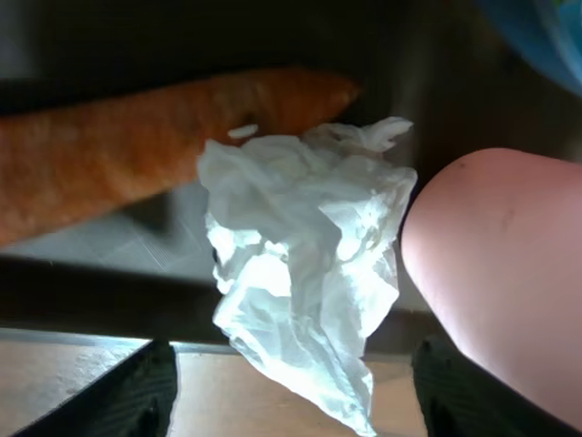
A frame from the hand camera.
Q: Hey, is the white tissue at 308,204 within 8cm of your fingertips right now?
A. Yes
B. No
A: A. Yes
